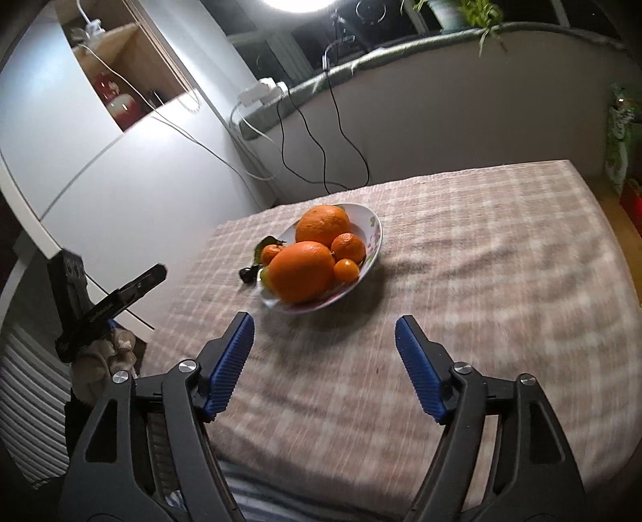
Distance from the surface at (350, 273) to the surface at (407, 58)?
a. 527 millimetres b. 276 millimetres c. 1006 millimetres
a.
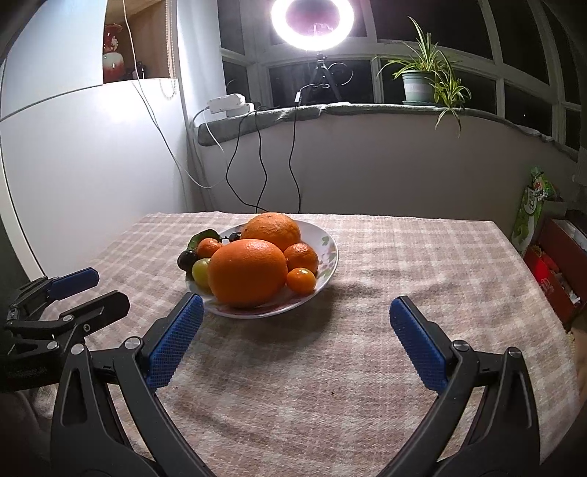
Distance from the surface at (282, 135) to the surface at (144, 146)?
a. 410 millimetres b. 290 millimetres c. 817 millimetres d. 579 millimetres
a.
